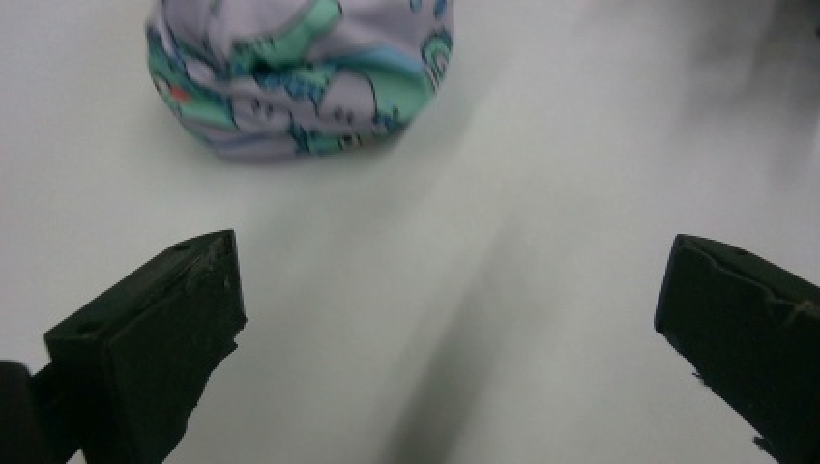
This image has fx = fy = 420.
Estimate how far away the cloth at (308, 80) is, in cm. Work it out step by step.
Actual size ≈ 10.9 cm
Opposite edges: (153, 80), (441, 80)
Size in the image = 441 - 153 = 288 px
Depth = focal length · actual size / size in the image = 420 · 10.9 / 288 = 15.9 cm
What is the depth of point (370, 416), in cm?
15.6
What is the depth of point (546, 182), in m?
0.197
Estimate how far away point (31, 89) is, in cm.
20.6
